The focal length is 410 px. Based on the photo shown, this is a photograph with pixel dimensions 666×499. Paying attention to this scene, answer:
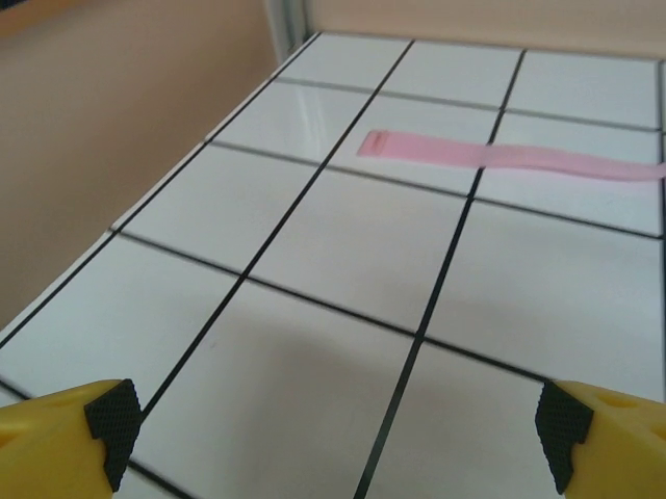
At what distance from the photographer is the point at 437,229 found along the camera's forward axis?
23.7 centimetres

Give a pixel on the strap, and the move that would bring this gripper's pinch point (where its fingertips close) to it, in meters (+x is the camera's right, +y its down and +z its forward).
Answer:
(510, 156), offset (0.118, -0.098, 0.178)

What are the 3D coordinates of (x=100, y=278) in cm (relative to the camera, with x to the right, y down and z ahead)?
(-13.6, 1.5, 24.2)

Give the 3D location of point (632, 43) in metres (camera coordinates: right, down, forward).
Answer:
(0.256, -0.178, 0.347)

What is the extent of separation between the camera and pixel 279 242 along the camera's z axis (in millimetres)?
244

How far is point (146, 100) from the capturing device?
319 millimetres

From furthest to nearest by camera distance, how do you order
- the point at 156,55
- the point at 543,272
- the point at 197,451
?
the point at 156,55
the point at 543,272
the point at 197,451

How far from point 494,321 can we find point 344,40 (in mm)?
342

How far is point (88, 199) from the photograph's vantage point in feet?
0.946

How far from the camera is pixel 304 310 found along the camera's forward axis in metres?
0.211

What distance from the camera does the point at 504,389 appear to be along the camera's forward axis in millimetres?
174

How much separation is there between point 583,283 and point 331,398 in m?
0.136

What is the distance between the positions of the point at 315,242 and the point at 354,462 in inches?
4.73

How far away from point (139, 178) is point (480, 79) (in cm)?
28.7

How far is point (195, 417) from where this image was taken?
181mm

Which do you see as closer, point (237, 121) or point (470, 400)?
point (470, 400)

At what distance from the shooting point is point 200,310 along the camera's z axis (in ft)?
0.717

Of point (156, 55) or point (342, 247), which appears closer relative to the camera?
point (342, 247)
